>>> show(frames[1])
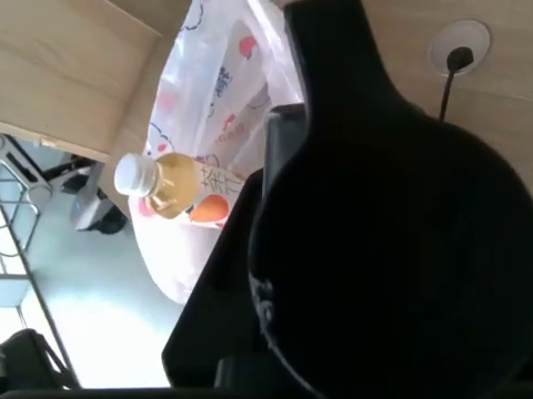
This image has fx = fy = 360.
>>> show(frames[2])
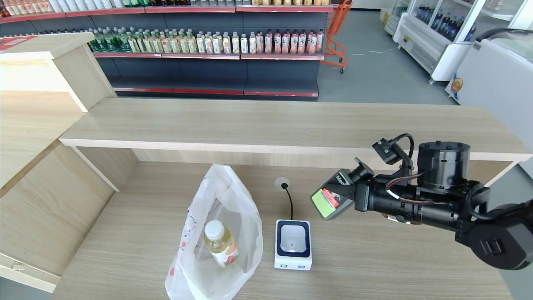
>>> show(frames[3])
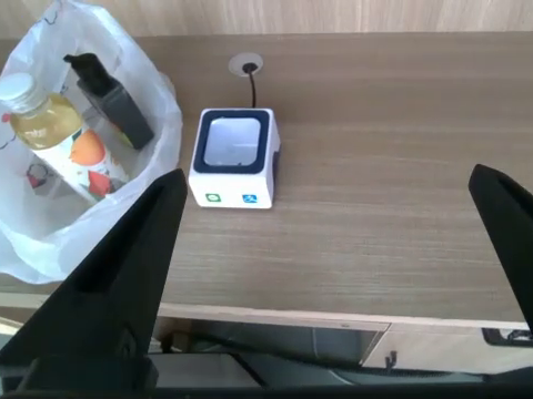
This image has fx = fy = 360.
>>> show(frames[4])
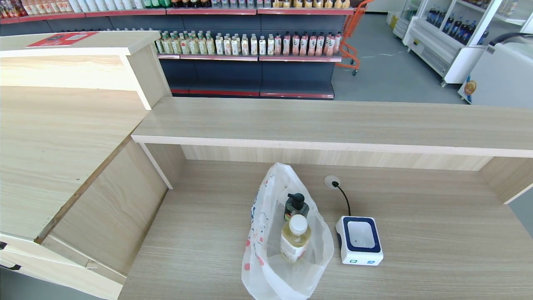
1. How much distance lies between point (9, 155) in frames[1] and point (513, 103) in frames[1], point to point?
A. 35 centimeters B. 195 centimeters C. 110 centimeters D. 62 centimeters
B.
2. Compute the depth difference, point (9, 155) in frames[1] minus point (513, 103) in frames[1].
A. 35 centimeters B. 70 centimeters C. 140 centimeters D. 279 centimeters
C.
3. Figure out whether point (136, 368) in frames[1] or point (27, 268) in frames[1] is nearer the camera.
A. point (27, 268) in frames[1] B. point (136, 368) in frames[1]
B.
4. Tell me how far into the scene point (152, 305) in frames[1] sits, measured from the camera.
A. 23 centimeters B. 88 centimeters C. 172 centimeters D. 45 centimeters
C.
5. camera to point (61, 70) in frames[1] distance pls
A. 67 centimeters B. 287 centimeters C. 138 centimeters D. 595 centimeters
A.
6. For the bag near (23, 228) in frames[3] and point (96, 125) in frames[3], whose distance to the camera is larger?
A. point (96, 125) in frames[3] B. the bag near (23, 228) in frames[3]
A.
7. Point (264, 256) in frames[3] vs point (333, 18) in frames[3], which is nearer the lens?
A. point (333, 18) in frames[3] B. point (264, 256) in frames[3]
B.
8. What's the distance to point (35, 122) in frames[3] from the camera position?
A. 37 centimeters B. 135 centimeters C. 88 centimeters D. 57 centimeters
A.
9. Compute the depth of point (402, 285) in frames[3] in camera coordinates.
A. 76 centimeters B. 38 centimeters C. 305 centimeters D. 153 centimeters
B.
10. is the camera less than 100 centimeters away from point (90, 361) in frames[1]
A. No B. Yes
A.
